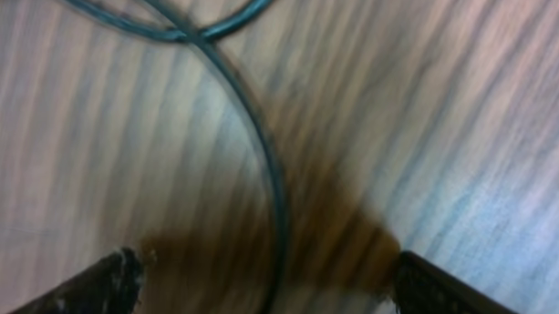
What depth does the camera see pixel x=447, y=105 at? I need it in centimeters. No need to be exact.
10 centimeters.

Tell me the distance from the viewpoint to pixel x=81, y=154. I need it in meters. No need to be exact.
0.10 meters.

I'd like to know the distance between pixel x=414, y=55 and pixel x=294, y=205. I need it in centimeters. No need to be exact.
6 centimeters.

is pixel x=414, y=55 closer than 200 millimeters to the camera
Yes.

